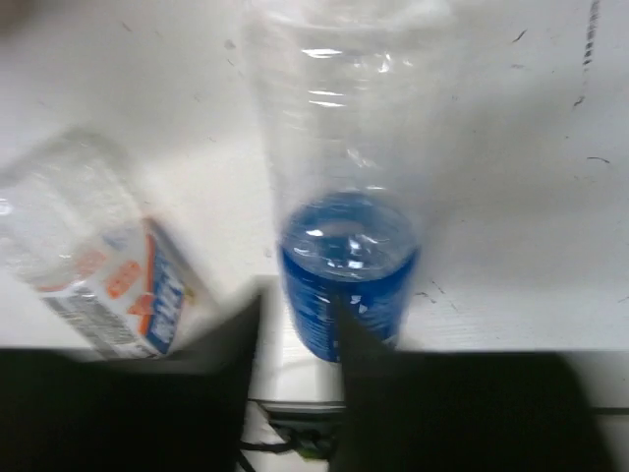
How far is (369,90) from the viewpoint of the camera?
0.555ft

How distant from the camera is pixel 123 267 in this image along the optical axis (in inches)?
9.07

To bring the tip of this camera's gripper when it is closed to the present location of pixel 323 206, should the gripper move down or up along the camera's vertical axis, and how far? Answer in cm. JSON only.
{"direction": "up", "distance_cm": 3.6}

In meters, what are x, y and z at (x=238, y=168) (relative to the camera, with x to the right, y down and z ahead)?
(-0.042, -0.041, 0.214)

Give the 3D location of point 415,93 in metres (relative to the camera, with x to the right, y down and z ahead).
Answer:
(0.043, -0.064, 0.165)

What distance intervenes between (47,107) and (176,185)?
0.083m

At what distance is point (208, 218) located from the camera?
0.244 metres

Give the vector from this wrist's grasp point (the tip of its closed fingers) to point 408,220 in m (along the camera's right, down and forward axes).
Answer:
(0.057, -0.028, 0.059)

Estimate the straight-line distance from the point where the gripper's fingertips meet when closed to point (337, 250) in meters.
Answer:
0.063

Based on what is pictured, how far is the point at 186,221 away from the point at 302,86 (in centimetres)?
12.3

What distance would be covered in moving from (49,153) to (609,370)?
1.253ft

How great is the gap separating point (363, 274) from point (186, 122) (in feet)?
0.408

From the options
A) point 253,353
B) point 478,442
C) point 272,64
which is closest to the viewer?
point 478,442

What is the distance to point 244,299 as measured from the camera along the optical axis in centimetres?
28.9

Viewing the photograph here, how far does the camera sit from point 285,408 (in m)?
0.391

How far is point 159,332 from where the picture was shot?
0.816ft

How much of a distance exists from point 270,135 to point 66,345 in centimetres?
38.6

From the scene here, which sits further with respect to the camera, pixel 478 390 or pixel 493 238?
pixel 493 238

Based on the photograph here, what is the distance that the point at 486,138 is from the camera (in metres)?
0.170

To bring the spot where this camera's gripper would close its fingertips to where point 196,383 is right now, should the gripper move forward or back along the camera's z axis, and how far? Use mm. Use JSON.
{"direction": "back", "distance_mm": 106}

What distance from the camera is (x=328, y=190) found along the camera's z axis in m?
0.208

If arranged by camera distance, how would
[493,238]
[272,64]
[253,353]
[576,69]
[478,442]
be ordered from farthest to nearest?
[493,238], [272,64], [576,69], [253,353], [478,442]

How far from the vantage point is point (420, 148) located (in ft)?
0.593

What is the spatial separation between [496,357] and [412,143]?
6.25 inches

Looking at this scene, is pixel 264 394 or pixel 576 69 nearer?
pixel 264 394

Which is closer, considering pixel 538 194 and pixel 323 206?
pixel 538 194

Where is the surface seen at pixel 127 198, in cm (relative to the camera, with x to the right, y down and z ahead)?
(-12.2, -2.9, 24.9)
